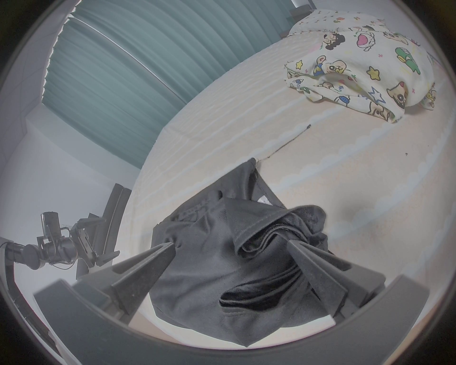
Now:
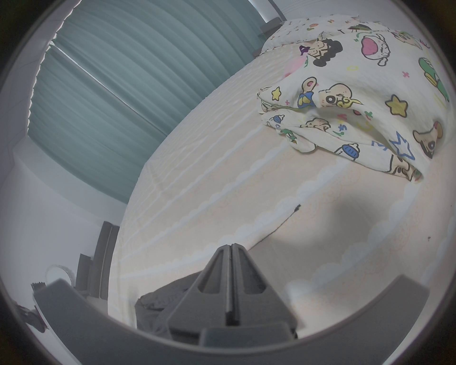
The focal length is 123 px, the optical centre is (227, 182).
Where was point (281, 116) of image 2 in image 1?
[301, 80]
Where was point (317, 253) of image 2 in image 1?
[323, 149]
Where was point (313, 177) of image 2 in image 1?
[320, 113]
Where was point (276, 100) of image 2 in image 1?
[299, 69]
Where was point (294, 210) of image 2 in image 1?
[306, 127]
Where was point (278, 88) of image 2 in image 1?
[300, 60]
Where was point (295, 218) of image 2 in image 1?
[306, 132]
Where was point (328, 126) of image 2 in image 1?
[332, 86]
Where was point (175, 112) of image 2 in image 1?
[197, 83]
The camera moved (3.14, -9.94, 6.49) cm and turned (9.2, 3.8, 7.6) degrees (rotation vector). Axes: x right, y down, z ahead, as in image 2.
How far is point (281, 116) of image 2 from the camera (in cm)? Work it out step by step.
Same point in image 1: (301, 80)
Lens distortion: too large to triangulate
Depth by eye ≈ 16.5 cm
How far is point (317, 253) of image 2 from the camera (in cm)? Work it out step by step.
Same point in image 1: (323, 149)
Lens distortion: too large to triangulate
Depth by eye ≈ 8.4 cm
